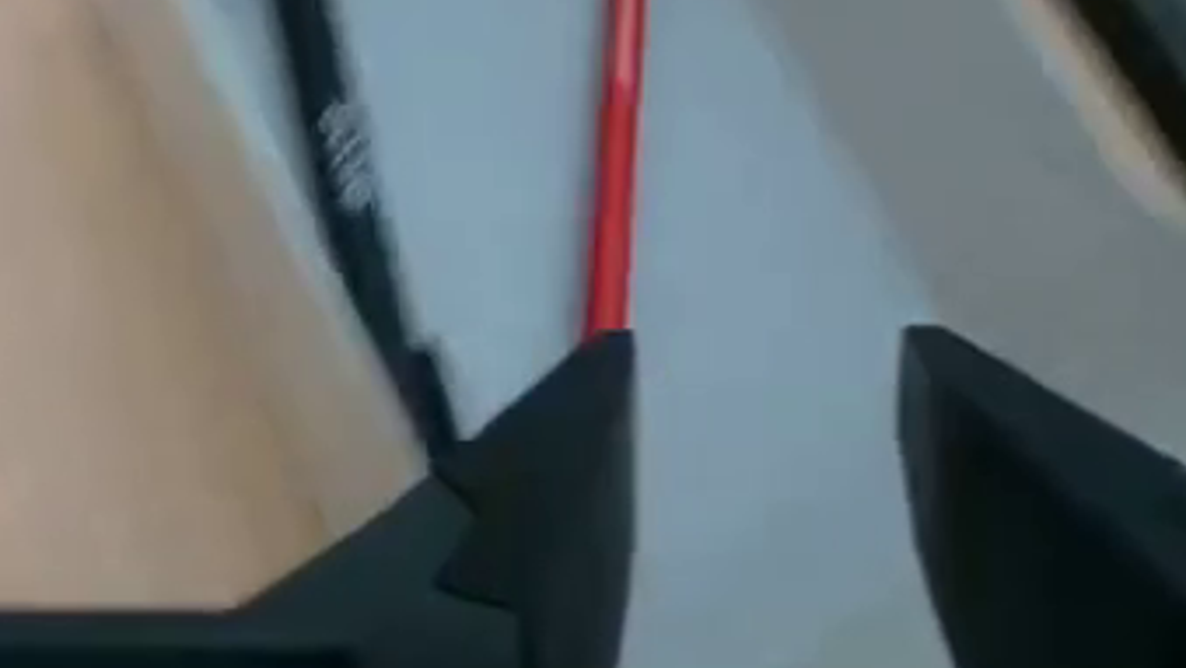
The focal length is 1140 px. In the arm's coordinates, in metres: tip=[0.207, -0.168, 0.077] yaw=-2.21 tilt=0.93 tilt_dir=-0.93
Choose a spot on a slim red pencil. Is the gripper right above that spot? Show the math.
Slim red pencil: at (620, 99)
Going straight down, the gripper lands at: (526, 549)
Gap right in the image ~ 0.011 m
Gap up in the image ~ 0.081 m
Image right, in the arm's axes = (cos(yaw), sin(yaw)) = (cos(-2.21), sin(-2.21)) = (-0.597, -0.803)
Image up, in the arm's axes = (-sin(yaw), cos(yaw)) = (0.803, -0.597)
Move = gap right * image right + gap up * image up = 0.011 * (-0.597, -0.803) + 0.081 * (0.803, -0.597) = (0.058, -0.057) m
New position = tip + move = (0.207, -0.168) + (0.058, -0.057) = (0.265, -0.225) m
Distance to move = sqrt(0.058**2 + (-0.057)**2) = 0.081 m
Lined up (within 0.02 m)? 0.081 >= 0.02, so no
